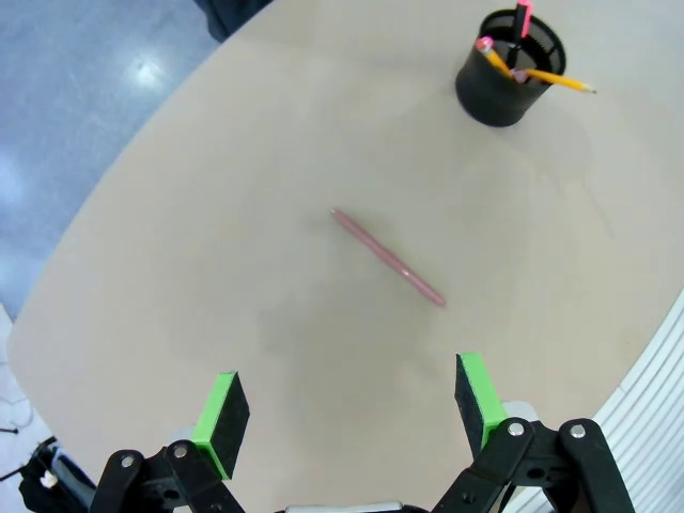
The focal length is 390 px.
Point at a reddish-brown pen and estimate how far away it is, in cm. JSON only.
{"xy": [388, 258], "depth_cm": 36.9}
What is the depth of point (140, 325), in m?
0.384
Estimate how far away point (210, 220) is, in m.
0.381
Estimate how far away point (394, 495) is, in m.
0.369
